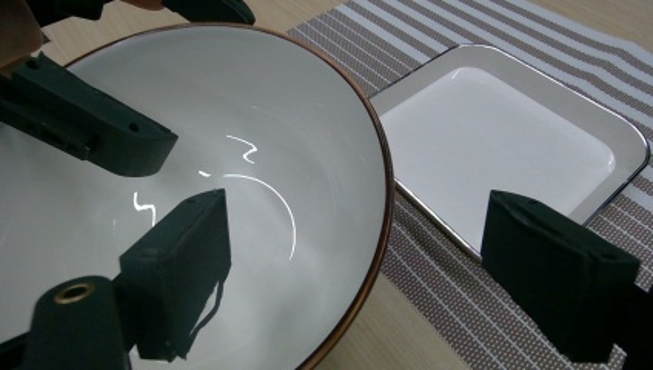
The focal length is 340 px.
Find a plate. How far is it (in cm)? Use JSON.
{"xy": [205, 60], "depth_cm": 12.1}
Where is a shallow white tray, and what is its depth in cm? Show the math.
Location: (490, 128)
Opposite edges: (426, 66), (582, 223)
Span in the image = sqrt((582 - 426)^2 + (223 - 66)^2) = 221 px
Real span ≈ 15.3 cm
Distance = focal length * real span / span in the image = 340 * 15.3 / 221 = 23.5 cm
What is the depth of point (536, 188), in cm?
21.5
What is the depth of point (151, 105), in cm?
13.0
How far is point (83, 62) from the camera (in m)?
0.110
